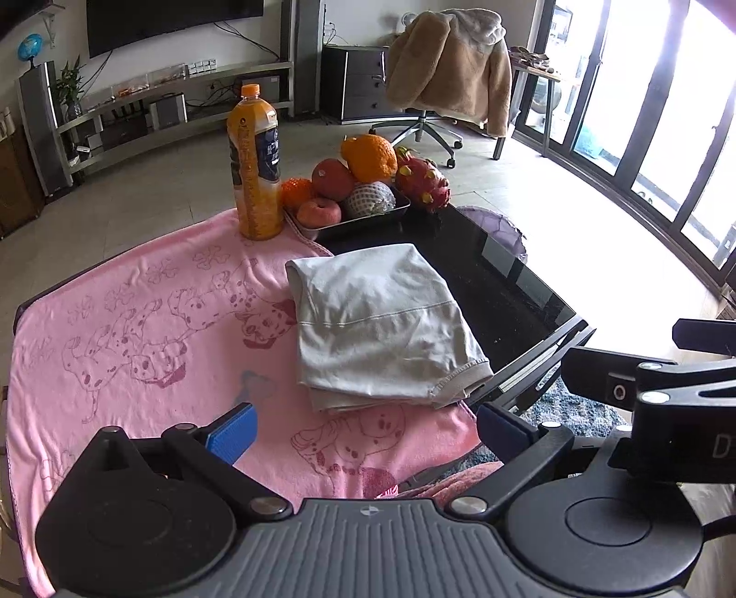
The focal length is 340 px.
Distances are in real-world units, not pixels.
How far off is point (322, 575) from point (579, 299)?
147.3 centimetres

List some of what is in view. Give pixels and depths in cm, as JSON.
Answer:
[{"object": "black counter", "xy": [497, 295], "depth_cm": 58.9}, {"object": "orange juice bottle", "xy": [255, 166], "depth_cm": 51.6}, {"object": "dragon fruit", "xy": [423, 182], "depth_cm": 67.9}, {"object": "pink towel", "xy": [138, 322], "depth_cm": 48.1}, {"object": "folded white garment", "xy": [377, 327], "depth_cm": 42.8}]

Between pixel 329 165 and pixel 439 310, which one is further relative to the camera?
pixel 329 165

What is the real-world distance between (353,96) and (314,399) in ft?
7.836

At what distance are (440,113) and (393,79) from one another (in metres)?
0.302

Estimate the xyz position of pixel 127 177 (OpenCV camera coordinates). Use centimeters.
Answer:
(-155.1, -93.2, 161.4)

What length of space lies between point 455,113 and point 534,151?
1.328m

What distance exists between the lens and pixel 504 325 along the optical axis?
0.541 metres

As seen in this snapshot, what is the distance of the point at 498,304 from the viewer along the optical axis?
1.881 feet

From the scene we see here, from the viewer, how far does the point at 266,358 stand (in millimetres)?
468

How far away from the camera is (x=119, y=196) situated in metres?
1.471

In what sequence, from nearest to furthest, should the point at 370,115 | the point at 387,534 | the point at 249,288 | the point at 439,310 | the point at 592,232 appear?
the point at 387,534 < the point at 439,310 < the point at 249,288 < the point at 592,232 < the point at 370,115

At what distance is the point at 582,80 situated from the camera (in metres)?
1.820

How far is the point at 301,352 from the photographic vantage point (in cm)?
41.0

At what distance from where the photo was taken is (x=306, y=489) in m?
0.346

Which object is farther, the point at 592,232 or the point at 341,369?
the point at 592,232

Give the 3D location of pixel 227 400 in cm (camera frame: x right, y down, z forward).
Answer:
(-18.9, 10.0, 41.4)

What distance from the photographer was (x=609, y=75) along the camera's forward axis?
64.79 inches
